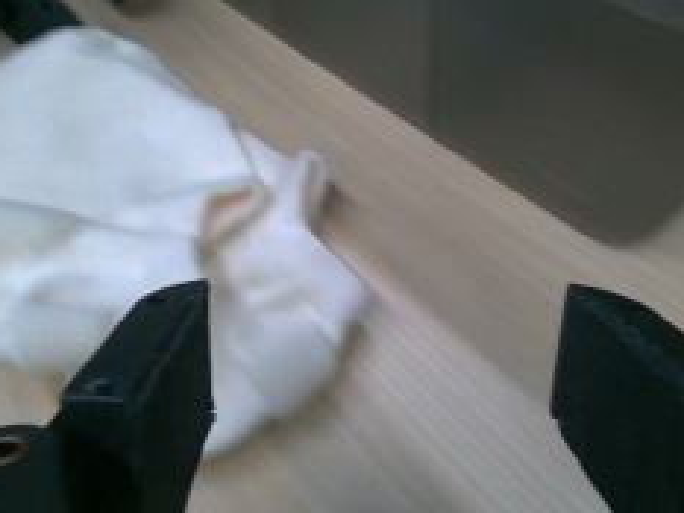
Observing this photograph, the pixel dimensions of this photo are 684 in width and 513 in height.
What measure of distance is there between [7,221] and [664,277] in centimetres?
16.9

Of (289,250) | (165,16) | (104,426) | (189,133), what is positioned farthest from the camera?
(165,16)

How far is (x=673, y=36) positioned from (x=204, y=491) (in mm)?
132

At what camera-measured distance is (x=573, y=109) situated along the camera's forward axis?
149mm

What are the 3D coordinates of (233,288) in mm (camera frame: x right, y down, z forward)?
(-28, 8, 163)

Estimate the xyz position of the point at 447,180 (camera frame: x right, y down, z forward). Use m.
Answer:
(0.031, -0.023, 0.192)

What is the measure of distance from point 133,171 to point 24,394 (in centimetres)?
6.8

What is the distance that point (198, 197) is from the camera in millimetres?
172

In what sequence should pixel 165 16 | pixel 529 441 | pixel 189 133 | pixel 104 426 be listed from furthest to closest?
pixel 165 16 → pixel 189 133 → pixel 529 441 → pixel 104 426

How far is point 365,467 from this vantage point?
5.66 inches

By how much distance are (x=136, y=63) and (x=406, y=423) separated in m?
0.14

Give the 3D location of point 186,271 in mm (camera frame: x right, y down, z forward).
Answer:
(-38, 4, 154)

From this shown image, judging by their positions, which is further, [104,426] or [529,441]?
[529,441]

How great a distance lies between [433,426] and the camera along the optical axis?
0.488 ft

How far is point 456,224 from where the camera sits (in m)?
0.18

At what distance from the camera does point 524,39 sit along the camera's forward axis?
14.6cm

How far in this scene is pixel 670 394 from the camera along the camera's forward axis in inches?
2.78

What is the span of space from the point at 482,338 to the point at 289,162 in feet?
0.25

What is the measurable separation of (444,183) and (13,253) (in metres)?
0.12

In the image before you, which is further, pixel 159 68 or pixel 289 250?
pixel 159 68

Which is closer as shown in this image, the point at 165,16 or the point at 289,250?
the point at 289,250

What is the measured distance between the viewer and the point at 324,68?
226 mm

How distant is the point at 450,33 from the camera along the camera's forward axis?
0.16 metres
